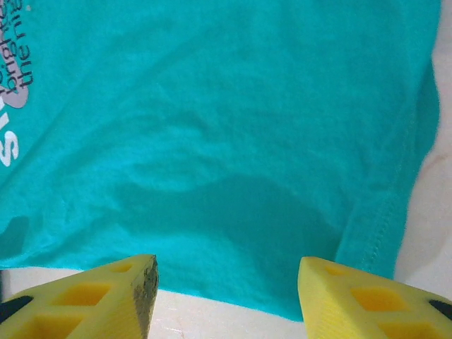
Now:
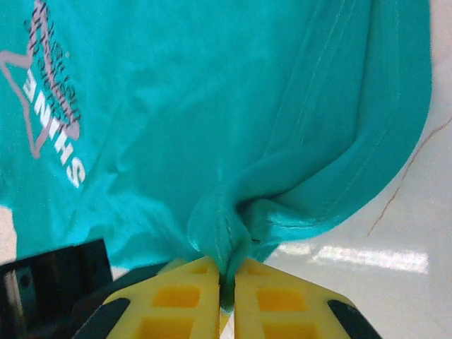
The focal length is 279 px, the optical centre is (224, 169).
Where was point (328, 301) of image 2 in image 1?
on the gripper
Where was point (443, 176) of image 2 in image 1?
[439, 209]
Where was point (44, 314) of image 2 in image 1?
out of view
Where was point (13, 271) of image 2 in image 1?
moved
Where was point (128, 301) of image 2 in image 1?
on the gripper
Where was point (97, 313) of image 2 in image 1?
on the gripper
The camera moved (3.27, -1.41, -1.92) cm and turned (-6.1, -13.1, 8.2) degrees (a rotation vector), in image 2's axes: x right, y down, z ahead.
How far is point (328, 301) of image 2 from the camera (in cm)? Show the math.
Same point in image 1: it moves with the camera, so can't triangulate
Depth by eye ~ 6.3 cm
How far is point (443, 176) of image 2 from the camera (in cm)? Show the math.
Same point in image 1: (439, 209)
Lens distortion: small
With the camera's turn undone = (439, 209) rotated by (6.1, 13.1, -8.2) degrees = (566, 141)
Shift in x = 566 - 443 = 123 px
Pixels from centre = 566 - 224 = 342 px
Depth = (focal length * move right - pixels from centre * move ahead) / shift = (279 * 3.27 - 342 * (-1.92)) / 123 = (912.33 - (-656.64)) / 123 = 1568.97 / 123 = 12.8 cm
